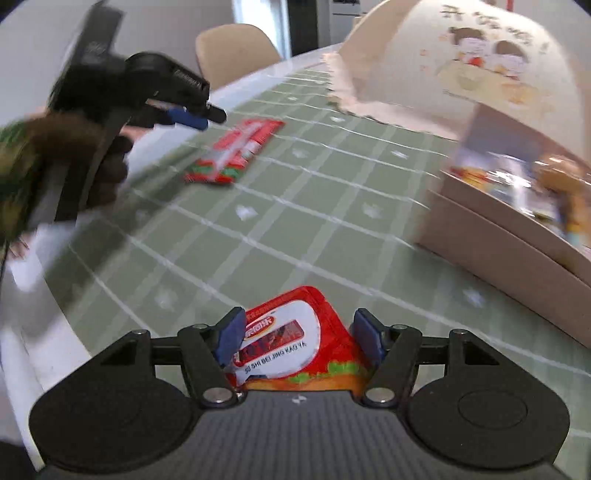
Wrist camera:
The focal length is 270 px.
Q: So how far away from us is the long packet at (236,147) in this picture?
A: 28.4 centimeters, roughly.
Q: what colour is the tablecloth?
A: greyish green with white lines
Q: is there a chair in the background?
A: yes, there's a beige chair behind the table.
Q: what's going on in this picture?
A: a gripper is holding a snack packet over a table with a checked cloth, with another packet, an open box of snacks and a second gripper nearby.
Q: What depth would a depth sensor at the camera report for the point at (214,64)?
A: It's 76.4 centimeters away.
